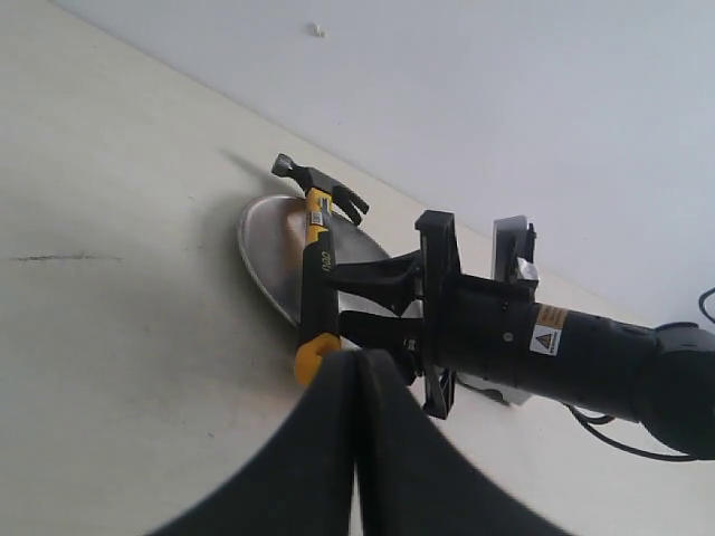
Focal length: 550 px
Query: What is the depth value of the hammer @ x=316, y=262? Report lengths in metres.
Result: Maybe 0.448 metres.
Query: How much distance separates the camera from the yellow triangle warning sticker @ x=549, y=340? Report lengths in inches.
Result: Approximately 12.0 inches.
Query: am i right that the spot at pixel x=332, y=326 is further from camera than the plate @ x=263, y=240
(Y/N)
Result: N
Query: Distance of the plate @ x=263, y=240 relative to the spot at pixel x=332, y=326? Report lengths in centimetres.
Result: Close to 13.1 centimetres.
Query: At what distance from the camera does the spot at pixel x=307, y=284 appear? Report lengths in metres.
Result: About 0.428 metres.
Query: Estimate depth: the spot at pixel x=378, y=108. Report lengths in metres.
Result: Estimated at 0.693 metres.
